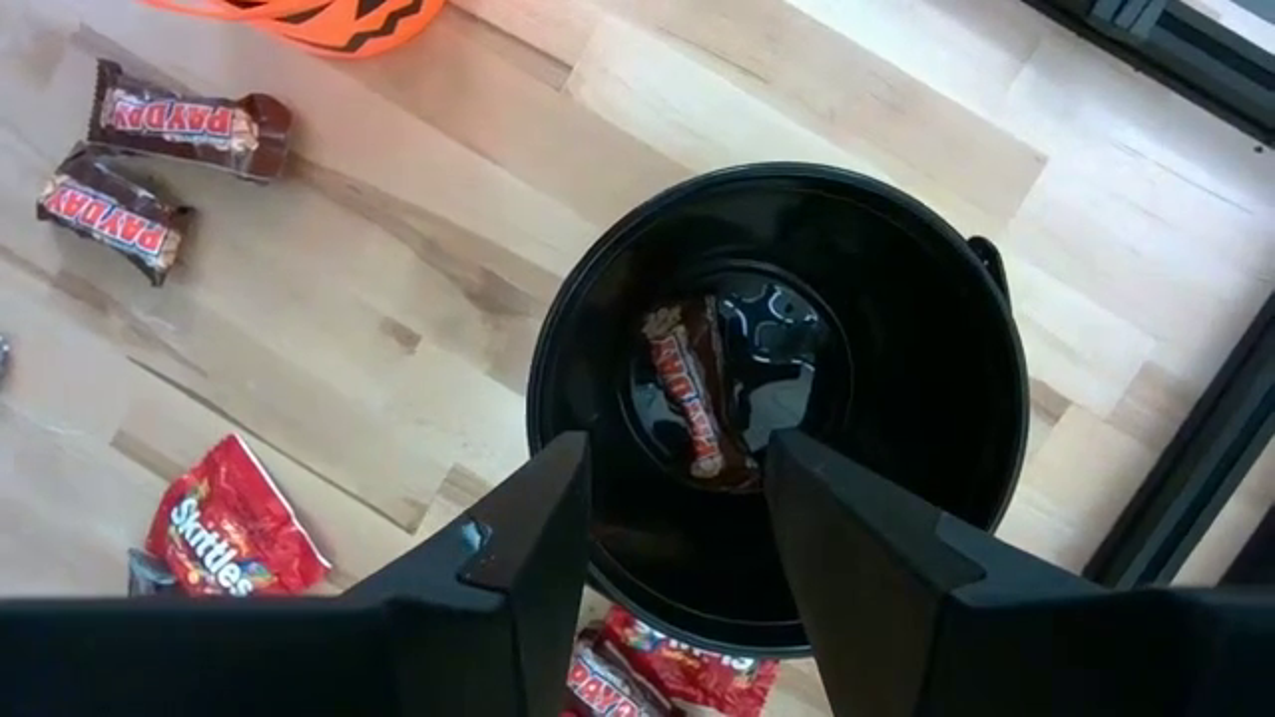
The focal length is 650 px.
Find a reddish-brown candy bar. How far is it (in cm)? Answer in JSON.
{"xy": [680, 327], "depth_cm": 28.2}
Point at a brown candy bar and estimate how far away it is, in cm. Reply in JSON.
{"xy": [220, 132], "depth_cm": 28.8}
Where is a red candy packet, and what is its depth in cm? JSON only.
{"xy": [228, 536], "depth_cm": 30.8}
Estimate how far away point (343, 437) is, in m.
0.316
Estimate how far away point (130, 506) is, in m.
0.324
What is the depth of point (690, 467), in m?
0.286
